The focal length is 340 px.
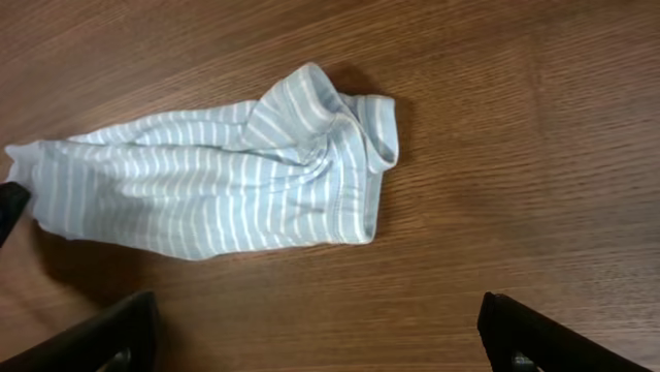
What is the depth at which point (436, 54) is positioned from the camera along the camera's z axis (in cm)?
20.0

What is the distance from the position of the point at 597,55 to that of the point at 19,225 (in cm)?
46.4

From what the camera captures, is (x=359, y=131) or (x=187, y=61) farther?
(x=187, y=61)

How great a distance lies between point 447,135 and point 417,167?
0.086ft

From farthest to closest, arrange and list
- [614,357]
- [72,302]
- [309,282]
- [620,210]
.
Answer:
[72,302], [309,282], [620,210], [614,357]

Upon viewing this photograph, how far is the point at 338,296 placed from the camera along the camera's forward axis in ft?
0.77

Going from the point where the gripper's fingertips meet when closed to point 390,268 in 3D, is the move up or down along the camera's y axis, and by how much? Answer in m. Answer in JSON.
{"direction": "down", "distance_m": 0.021}

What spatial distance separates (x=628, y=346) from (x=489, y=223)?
0.340ft

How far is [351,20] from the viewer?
0.21 m

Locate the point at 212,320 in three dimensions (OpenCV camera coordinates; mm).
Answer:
(-90, 108, 264)

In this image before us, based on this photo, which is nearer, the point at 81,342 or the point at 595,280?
the point at 81,342

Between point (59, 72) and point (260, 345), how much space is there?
10.85 inches

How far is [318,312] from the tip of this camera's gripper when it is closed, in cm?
15.6

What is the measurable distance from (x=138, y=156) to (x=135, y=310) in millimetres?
204

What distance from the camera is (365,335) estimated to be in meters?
0.23

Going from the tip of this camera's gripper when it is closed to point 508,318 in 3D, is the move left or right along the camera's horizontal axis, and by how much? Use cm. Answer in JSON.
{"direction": "right", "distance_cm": 4.5}

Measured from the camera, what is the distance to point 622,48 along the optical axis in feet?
0.58

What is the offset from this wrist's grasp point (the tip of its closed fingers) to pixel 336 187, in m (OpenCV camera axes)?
(0.006, -0.033, 0.119)

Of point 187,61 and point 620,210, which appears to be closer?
point 620,210

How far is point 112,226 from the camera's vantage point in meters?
0.27

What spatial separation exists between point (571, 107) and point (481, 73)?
0.05 m

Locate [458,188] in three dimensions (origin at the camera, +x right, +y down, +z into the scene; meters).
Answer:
(0.081, 0.002, 0.206)

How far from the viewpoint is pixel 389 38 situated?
8.12 inches

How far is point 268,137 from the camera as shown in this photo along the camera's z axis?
0.22 meters

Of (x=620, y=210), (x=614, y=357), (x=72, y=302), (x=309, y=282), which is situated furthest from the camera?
(x=72, y=302)

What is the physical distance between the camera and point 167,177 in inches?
9.76

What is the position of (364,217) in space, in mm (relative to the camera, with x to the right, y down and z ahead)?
(24, 20, 210)
